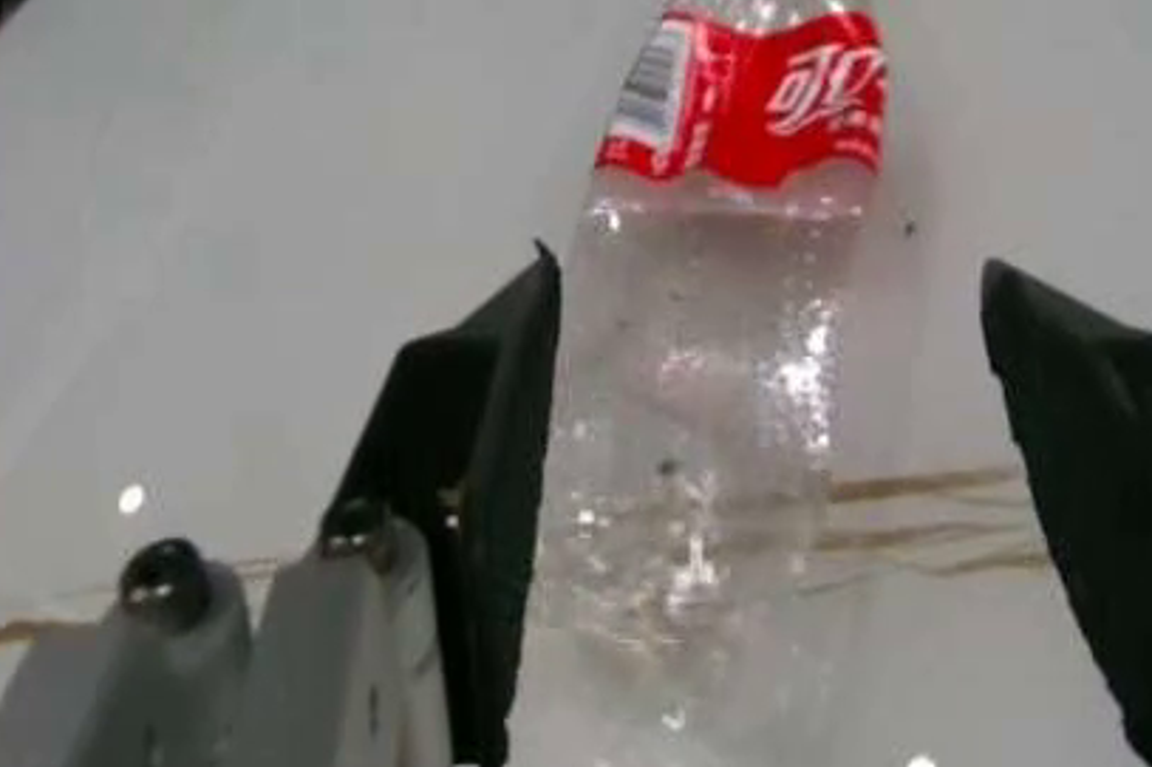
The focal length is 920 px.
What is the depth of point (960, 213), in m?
0.268
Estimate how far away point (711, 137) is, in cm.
28.6
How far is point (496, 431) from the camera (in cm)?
9.5
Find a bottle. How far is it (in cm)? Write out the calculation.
Pixel: (737, 157)
Opposite edges: (584, 216), (847, 260)
Apparent size = sqrt((847 - 584)^2 + (260 - 216)^2) = 267 px
Physical size: about 8.8 cm
Distance from the camera = focal length * physical size / apparent size = 920 * 8.8 / 267 = 30.3 cm
